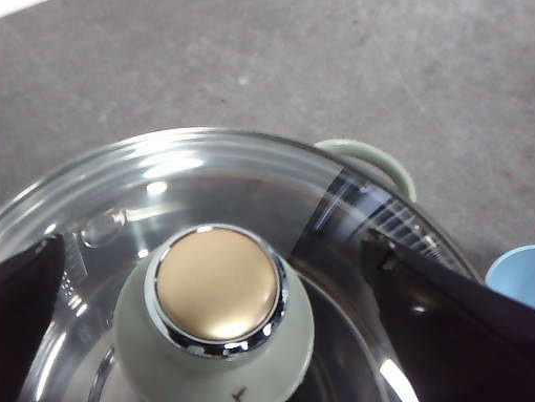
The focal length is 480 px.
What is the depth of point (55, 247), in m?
0.121
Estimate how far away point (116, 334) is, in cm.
16.8
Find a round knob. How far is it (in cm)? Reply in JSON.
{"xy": [215, 290], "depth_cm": 15.4}
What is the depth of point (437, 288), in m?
0.096
